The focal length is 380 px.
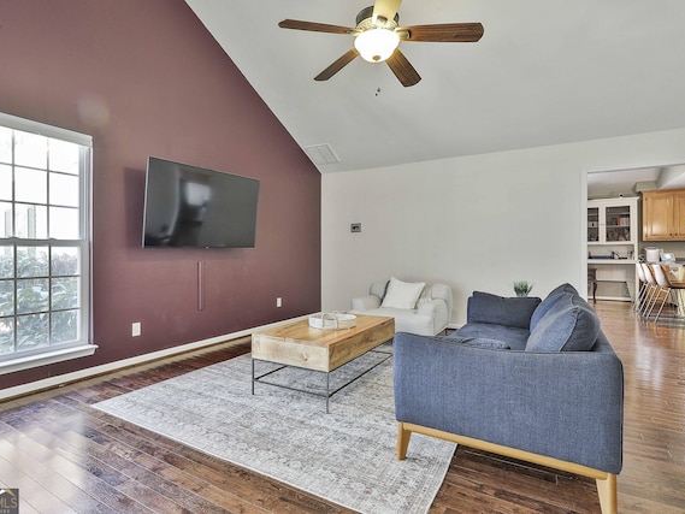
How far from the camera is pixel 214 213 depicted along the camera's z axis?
4.16 m

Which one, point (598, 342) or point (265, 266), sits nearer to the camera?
point (598, 342)

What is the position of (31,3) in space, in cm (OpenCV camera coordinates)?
(-238, -195, 281)

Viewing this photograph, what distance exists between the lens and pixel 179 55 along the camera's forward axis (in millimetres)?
4014

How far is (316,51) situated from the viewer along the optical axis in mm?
4159

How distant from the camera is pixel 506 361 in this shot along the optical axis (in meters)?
1.71

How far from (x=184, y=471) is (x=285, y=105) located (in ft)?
14.8

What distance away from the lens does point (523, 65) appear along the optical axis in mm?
3856

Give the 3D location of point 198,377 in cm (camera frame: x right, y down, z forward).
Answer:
(-127, 105, 327)

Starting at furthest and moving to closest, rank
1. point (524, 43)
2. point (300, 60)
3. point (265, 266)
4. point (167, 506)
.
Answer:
point (265, 266) → point (300, 60) → point (524, 43) → point (167, 506)

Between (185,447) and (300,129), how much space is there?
177 inches

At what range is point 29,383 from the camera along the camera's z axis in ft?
9.31

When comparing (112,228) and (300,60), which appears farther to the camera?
(300,60)

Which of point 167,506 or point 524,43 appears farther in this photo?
point 524,43

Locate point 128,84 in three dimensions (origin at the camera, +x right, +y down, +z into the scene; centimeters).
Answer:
(-204, -163, 352)

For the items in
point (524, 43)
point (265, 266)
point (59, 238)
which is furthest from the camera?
point (265, 266)

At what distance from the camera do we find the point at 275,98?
16.5ft

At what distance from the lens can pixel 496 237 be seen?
5.15 metres

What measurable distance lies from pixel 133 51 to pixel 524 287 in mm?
4882

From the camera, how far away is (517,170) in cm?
505

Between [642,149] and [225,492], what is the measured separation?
534cm

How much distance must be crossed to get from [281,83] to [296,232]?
7.04ft

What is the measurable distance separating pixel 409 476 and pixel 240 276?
3498mm
